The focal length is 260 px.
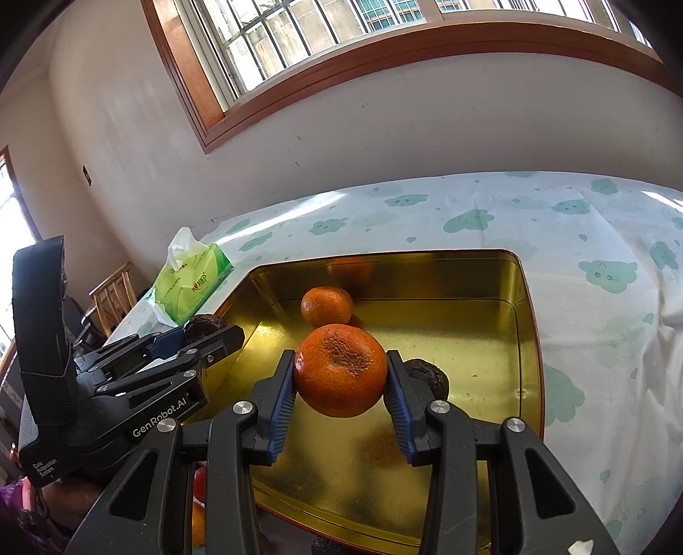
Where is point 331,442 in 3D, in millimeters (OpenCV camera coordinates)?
(-6, 96, 146)

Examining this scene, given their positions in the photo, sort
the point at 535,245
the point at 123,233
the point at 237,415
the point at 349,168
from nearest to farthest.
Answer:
the point at 237,415 → the point at 535,245 → the point at 349,168 → the point at 123,233

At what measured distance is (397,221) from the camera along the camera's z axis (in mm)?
329

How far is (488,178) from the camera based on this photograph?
340 mm

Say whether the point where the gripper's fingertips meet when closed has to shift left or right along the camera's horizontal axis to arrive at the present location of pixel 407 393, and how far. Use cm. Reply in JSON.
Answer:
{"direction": "right", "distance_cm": 2.2}

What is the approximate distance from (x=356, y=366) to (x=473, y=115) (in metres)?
0.520

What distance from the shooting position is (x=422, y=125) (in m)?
0.437

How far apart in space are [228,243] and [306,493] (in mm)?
492

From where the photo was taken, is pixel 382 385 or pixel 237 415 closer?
pixel 237 415

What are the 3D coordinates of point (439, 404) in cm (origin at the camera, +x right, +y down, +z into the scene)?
(3.3, 3.7, 7.6)

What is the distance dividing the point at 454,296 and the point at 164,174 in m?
1.218

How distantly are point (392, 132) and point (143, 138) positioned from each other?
42.74 inches

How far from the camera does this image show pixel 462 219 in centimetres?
28.1

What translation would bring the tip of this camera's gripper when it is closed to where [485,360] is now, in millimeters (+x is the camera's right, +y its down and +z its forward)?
(94, 10, 21)

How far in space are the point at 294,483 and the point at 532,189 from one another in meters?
0.426

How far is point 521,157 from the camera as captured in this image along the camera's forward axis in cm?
37.9

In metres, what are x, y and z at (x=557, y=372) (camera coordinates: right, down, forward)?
(0.138, 0.052, 0.119)

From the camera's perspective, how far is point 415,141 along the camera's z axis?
46.8cm

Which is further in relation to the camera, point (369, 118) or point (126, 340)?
point (369, 118)

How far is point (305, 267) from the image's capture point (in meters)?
0.232

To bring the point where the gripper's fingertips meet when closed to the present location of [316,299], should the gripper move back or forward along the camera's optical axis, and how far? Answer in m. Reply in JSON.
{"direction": "forward", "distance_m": 0.075}

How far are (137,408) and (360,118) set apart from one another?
23.54 inches

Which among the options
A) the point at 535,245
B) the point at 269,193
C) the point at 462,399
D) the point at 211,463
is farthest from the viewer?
the point at 269,193

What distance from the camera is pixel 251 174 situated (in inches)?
28.04

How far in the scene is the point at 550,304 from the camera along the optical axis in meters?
0.156

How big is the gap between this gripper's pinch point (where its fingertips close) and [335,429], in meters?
0.058

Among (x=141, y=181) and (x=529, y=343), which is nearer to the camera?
(x=529, y=343)
